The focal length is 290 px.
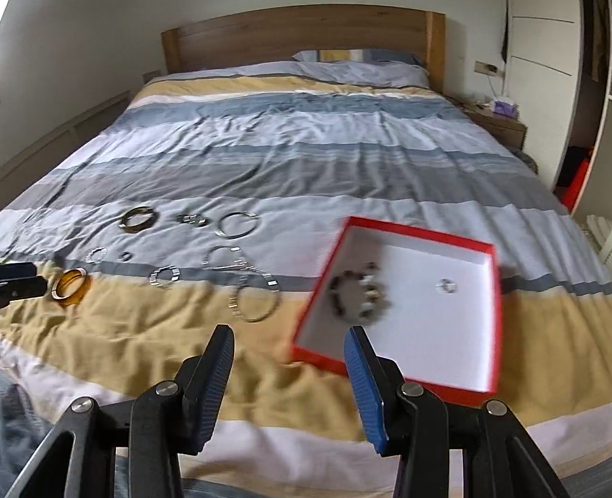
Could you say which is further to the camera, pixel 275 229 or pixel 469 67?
pixel 469 67

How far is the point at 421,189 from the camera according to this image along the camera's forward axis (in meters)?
0.509

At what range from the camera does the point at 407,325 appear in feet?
1.002

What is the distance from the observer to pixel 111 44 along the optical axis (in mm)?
1421

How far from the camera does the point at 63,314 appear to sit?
31.3 centimetres

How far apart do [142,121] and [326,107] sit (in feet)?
2.716

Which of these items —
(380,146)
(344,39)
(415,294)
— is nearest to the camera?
(415,294)

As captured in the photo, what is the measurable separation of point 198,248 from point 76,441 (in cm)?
39.4

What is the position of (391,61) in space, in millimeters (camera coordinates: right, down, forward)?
(497, -1055, 1373)

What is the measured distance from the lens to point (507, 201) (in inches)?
18.18

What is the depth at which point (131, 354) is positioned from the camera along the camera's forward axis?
10.66 inches

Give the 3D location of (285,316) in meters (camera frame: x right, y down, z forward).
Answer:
(-0.023, 0.076, 0.326)

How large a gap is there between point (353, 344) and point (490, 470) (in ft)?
0.219

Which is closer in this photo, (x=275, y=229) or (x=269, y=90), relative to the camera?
(x=275, y=229)

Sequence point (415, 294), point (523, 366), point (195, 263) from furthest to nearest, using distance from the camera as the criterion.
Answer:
1. point (195, 263)
2. point (415, 294)
3. point (523, 366)

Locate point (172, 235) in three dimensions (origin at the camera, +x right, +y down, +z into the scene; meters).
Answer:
(-0.218, -0.023, 0.446)

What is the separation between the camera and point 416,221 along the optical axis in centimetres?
43.2

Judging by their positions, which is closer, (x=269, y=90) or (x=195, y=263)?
(x=195, y=263)

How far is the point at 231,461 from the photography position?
0.190m

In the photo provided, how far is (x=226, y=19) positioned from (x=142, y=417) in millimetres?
2098

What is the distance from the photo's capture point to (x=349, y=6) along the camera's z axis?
1314 millimetres

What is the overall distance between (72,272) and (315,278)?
1.335 ft

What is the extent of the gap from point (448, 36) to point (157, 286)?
2.067m
